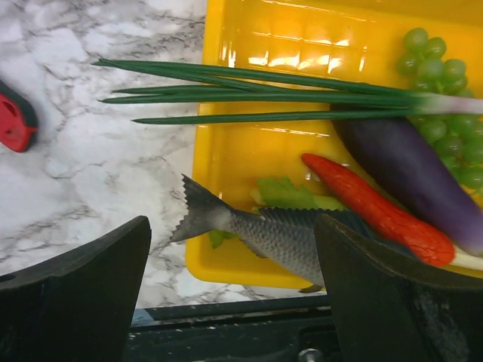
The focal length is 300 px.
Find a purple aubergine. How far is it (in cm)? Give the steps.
Location: (388, 146)
Edges: (396, 199), (439, 160)
Span in pixels = √((439 − 396)² + (199 − 160)²) = 58 px
Real span ≈ 4.3 cm
Depth = focal length × real span ÷ span in pixels = 300 × 4.3 ÷ 58 = 22.2 cm
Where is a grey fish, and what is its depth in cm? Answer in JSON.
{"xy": [279, 234], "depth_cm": 20.8}
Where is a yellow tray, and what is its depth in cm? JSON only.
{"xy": [351, 41], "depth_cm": 25.3}
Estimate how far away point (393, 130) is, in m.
0.226
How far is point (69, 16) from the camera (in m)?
0.243
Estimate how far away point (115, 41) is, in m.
0.249
